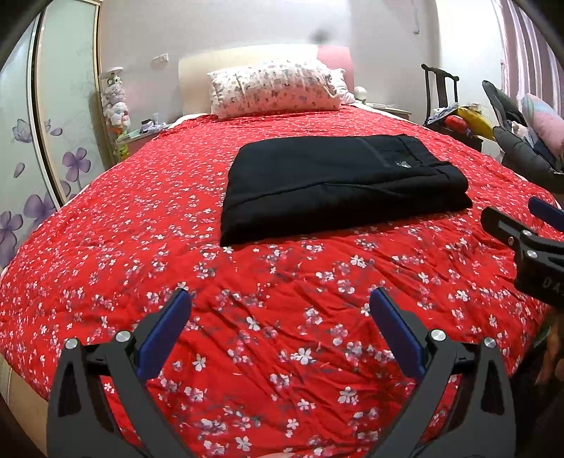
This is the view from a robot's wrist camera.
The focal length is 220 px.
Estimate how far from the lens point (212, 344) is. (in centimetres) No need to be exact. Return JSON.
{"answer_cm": 11}

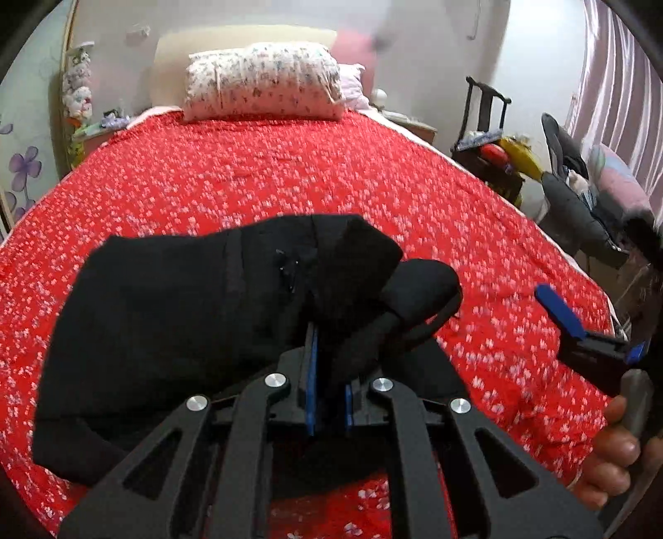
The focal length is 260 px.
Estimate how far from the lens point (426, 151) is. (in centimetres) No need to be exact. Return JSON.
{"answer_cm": 82}

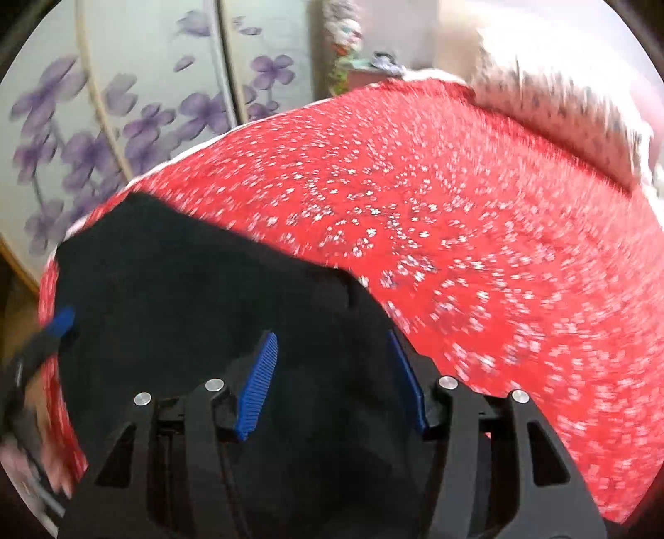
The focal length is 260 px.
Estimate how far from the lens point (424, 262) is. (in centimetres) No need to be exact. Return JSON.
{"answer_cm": 24}

